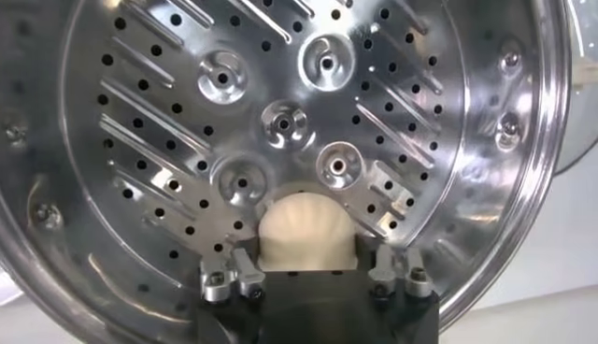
As the crow flies, the surface at (171, 34) to the surface at (470, 143) is 8.8 inches.
The surface at (527, 205) sits 7.1 inches from the camera.
The camera is separated from the surface at (171, 34) by 7.7 inches.
Seen from the camera, the surface at (470, 143) lies at a depth of 9.3 inches.
The actual distance between the surface at (76, 187) and the surface at (283, 221) is close to 5.4 inches.
